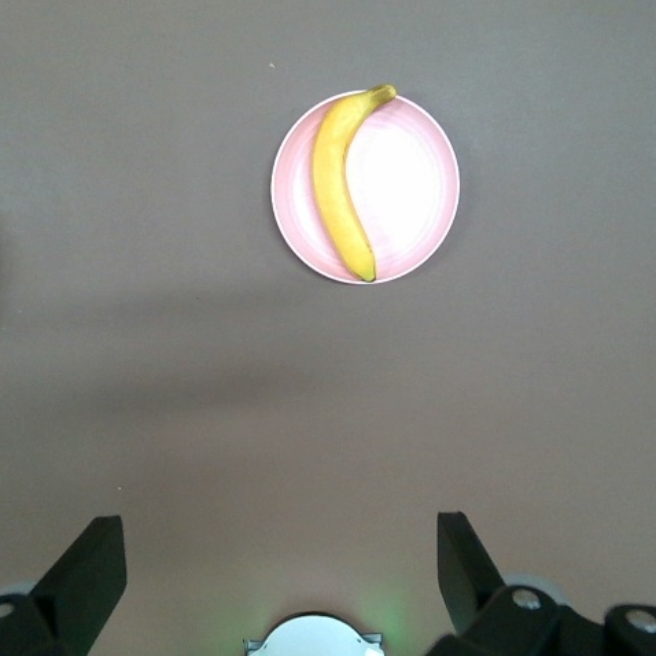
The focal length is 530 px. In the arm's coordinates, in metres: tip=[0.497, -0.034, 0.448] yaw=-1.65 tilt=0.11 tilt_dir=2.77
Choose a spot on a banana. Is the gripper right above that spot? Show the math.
Banana: pixel (342, 121)
Spot straight below the gripper: (315, 294)
Offset right in the image: about 0.029 m
Offset up in the image: about 0.178 m
Image right, in the arm's axes = (cos(yaw), sin(yaw)) = (cos(-1.65), sin(-1.65)) = (-0.079, -0.997)
Image up, in the arm's axes = (-sin(yaw), cos(yaw)) = (0.997, -0.079)
Move = offset right * image right + offset up * image up = 0.029 * (-0.079, -0.997) + 0.178 * (0.997, -0.079) = (0.175, -0.043) m
Goal = tip + move = (0.497, -0.034) + (0.175, -0.043) = (0.672, -0.077) m
Distance to move = sqrt(0.175^2 + (-0.043)^2) = 0.180 m
Lined up (within 0.02 m)? 0.180 >= 0.02, so no
